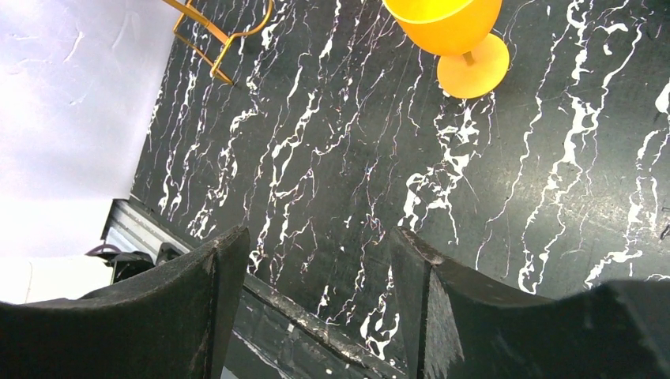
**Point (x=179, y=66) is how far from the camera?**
~25.9 in

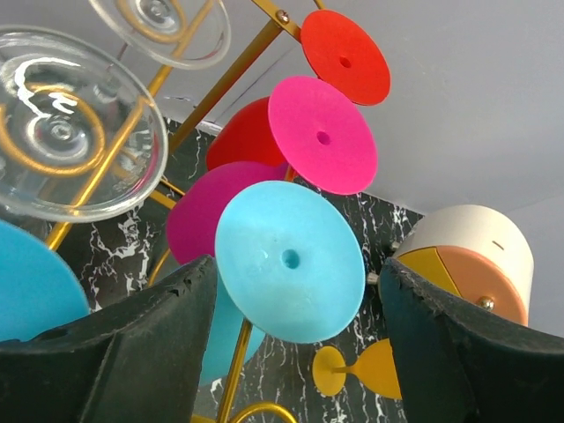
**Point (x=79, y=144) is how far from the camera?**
~5.3 in

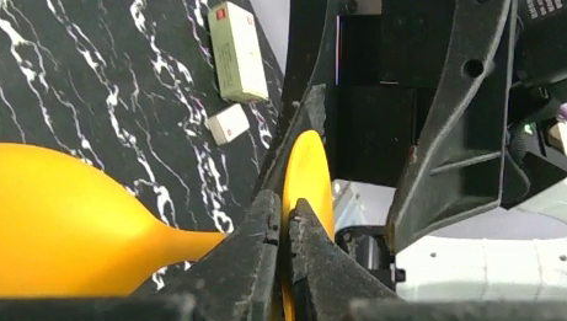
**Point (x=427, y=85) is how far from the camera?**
~9.8 in

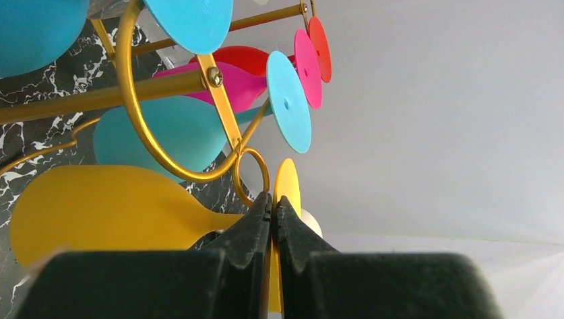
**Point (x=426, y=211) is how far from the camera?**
~35.7 in

